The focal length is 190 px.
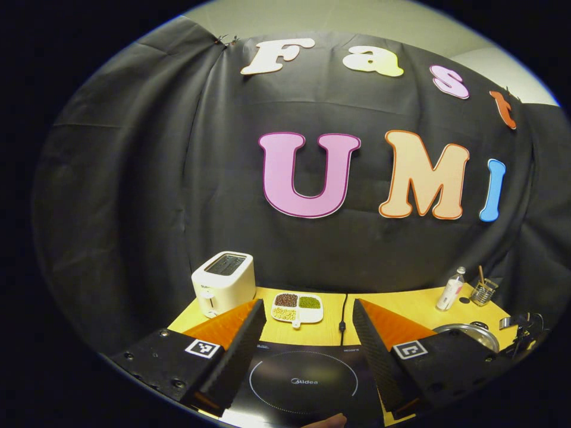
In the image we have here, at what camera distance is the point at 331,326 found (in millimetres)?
434

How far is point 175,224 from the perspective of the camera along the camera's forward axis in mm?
591

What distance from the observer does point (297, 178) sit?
0.57 m

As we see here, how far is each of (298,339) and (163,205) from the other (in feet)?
1.98

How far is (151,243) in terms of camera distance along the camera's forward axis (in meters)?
0.49

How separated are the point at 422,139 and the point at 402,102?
163 mm

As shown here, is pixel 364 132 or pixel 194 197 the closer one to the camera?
pixel 364 132

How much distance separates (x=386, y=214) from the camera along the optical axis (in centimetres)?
52.2

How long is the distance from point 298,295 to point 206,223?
429 mm

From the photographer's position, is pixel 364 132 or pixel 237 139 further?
pixel 237 139

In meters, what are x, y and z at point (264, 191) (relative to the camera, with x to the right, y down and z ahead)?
(-0.066, -0.082, 0.600)

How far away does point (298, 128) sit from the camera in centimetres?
53.7

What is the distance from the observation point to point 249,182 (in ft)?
1.98

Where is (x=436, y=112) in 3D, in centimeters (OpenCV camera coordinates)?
(49.7, -41.1, 40.2)

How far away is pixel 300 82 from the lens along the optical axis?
50.4cm

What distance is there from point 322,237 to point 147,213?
1.858 feet
